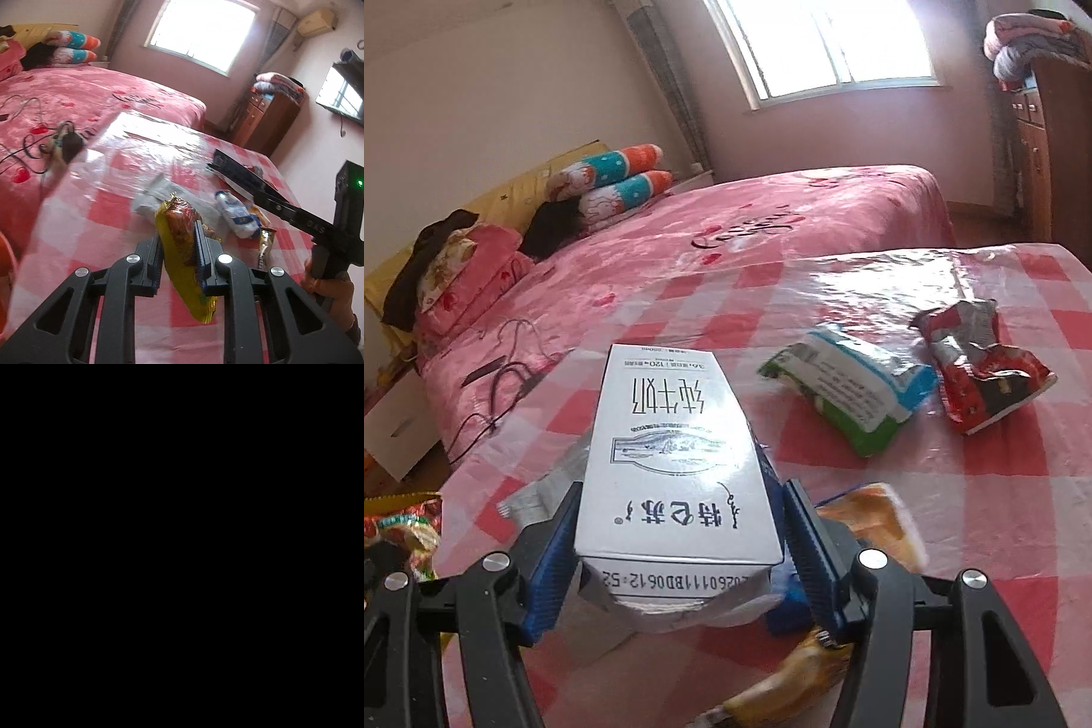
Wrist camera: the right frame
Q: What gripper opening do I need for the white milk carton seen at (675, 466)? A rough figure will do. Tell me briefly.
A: Somewhere near 5 cm.
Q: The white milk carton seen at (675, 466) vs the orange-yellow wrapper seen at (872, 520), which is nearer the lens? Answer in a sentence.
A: That would be the white milk carton.
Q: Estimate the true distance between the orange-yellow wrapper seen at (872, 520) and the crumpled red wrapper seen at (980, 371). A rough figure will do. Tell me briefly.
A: About 12 cm apart.
